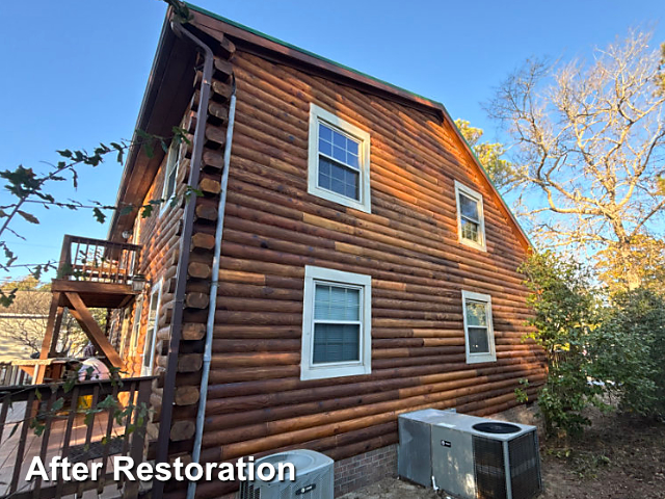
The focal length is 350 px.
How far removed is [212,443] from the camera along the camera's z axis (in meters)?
3.71

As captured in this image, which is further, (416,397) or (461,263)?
(461,263)

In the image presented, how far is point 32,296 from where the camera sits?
18.4 m

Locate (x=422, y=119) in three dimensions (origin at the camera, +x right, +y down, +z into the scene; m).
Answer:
(2.02, -2.94, 7.93)

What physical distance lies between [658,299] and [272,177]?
1015 centimetres

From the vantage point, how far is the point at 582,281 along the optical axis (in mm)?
7746

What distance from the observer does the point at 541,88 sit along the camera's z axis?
17547 mm

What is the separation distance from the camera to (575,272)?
7.73 meters

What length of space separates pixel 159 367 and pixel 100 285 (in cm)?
391

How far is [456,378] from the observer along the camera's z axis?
680cm

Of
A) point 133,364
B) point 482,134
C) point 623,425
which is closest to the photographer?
point 133,364

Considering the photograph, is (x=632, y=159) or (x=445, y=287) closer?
(x=445, y=287)

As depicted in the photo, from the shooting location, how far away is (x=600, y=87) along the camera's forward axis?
53.6ft

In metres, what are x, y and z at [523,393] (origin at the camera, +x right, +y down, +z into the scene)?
(3.95, 2.98, 7.29)

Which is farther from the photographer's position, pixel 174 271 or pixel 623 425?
pixel 623 425

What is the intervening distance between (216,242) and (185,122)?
105 inches

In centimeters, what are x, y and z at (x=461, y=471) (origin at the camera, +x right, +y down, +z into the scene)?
(172, 295, 467)

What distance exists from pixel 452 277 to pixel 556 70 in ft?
51.4

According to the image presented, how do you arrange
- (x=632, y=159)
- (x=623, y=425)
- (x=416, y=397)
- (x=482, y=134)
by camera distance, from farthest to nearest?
(x=482, y=134), (x=632, y=159), (x=623, y=425), (x=416, y=397)

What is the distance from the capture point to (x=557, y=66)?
16844 mm

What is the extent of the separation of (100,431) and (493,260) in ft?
28.4

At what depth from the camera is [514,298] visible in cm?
927

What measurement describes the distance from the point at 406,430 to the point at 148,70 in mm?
6909
